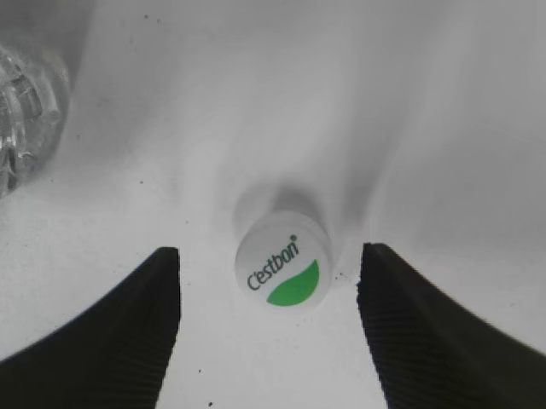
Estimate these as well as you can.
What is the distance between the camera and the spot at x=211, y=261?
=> 14.6 centimeters
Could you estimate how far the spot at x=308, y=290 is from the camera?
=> 12.6 centimeters
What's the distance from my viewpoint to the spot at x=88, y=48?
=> 13.6 centimeters
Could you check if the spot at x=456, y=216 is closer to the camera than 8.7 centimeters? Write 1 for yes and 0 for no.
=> 0
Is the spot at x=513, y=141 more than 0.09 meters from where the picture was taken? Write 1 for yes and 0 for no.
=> 1
